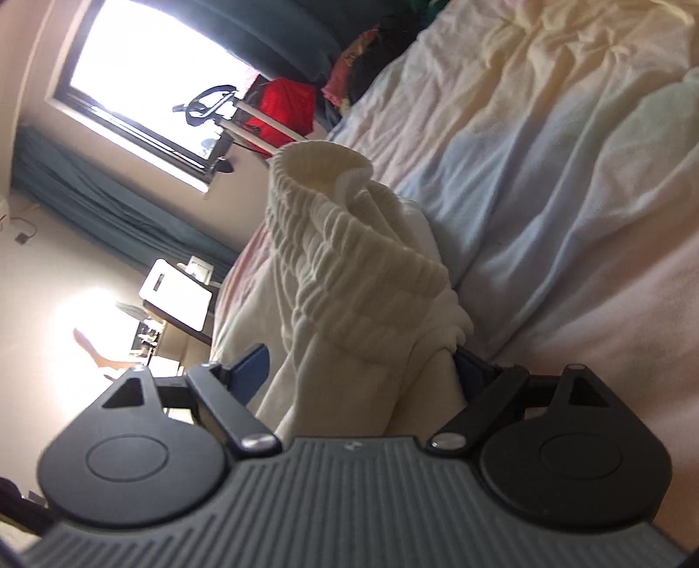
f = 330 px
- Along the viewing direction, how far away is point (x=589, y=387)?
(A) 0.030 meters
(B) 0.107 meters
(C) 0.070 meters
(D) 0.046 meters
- C
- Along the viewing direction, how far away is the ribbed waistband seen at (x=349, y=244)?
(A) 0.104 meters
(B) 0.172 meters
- A
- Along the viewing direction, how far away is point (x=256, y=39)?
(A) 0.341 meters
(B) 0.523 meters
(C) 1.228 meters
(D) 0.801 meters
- C
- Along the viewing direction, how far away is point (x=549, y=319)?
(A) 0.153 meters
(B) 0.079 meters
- A
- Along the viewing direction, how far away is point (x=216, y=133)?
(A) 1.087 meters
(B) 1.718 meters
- B
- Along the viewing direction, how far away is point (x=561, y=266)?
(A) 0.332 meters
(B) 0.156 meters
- B
